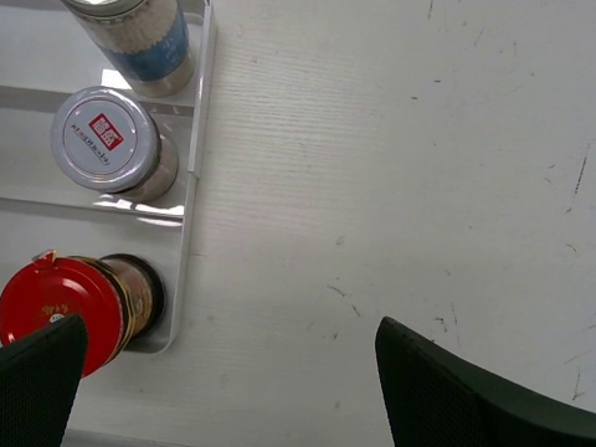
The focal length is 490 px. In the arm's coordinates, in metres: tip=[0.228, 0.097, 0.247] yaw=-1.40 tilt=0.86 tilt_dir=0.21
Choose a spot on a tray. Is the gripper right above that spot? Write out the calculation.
Tray: pixel (3, 205)
Going straight down, the gripper lands at: (255, 284)
Gap right in the picture ≈ -0.201 m
Gap up in the picture ≈ 0.062 m
Picture right, in the arm's axes = (cos(yaw), sin(yaw)) = (cos(-1.40), sin(-1.40)) = (0.170, -0.985)
Picture up, in the arm's axes = (-sin(yaw), cos(yaw)) = (0.985, 0.170)
Move = gap right × picture right + gap up × picture up = -0.201 × (0.170, -0.985) + 0.062 × (0.985, 0.170) = (0.027, 0.209) m
New position = tip + move = (0.228, 0.097) + (0.027, 0.209) = (0.255, 0.306) m
Length of the move = √(0.027² + 0.209²) = 0.211 m
Lined up (within 0.02 m)? 0.211 ≥ 0.02, so no
